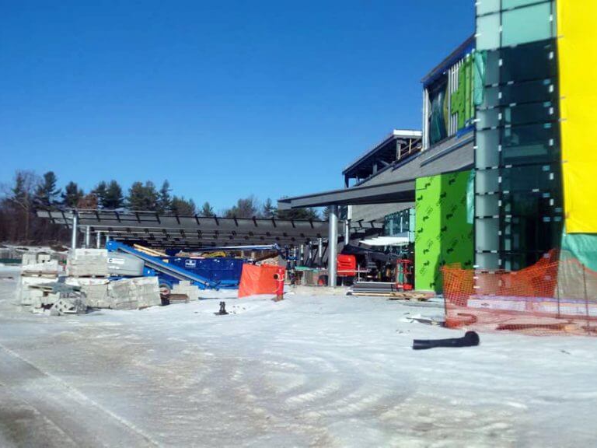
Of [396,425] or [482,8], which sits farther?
[482,8]

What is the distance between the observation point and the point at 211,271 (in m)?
36.1

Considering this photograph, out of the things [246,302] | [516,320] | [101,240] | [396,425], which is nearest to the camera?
[396,425]

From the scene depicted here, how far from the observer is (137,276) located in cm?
2516

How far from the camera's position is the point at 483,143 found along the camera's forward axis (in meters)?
22.6

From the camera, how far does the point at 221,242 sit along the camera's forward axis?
57.4 metres

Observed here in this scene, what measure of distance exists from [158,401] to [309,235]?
42.8 meters

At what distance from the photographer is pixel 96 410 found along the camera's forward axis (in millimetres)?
6620

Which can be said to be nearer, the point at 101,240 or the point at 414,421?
the point at 414,421

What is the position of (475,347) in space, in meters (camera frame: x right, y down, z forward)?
(3.22, 2.25, 10.97)

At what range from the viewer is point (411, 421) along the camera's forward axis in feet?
20.7

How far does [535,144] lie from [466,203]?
4686mm

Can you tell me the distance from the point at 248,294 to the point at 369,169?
137 feet

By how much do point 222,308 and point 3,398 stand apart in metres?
11.9

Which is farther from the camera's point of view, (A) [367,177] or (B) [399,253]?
(A) [367,177]

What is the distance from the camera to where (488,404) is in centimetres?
701

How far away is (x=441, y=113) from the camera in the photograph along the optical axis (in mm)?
41621

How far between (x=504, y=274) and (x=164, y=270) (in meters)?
16.9

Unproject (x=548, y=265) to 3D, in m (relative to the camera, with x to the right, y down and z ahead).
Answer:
(6.67, 1.11, 16.10)

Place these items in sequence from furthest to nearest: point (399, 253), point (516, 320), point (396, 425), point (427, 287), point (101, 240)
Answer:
point (101, 240)
point (399, 253)
point (427, 287)
point (516, 320)
point (396, 425)

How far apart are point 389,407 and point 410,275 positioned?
23035 mm

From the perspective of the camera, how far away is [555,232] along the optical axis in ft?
68.4

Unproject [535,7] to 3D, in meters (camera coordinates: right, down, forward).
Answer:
(8.49, -7.77, 21.64)
